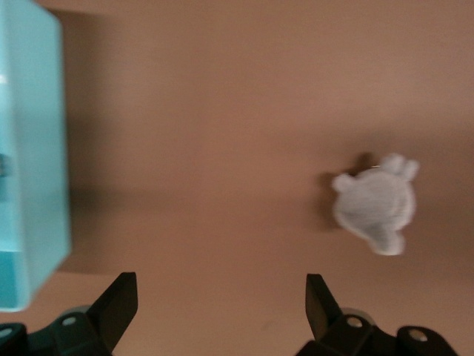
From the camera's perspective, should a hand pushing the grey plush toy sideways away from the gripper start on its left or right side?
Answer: left
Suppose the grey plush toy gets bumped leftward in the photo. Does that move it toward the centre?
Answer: yes
